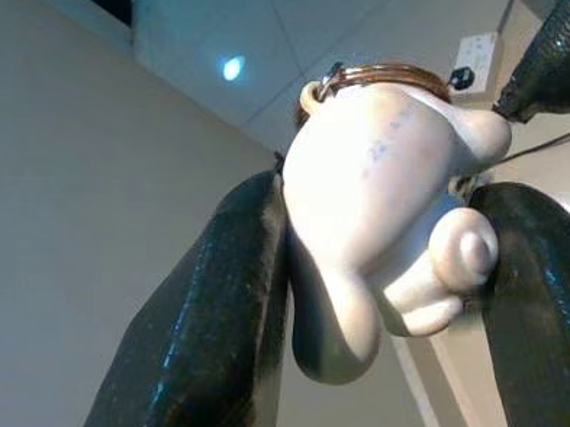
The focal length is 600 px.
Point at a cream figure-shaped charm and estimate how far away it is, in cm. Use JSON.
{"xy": [385, 243], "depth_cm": 8.2}
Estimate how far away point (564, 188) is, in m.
0.949
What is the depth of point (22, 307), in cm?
45.0
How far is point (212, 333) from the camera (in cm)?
6.2
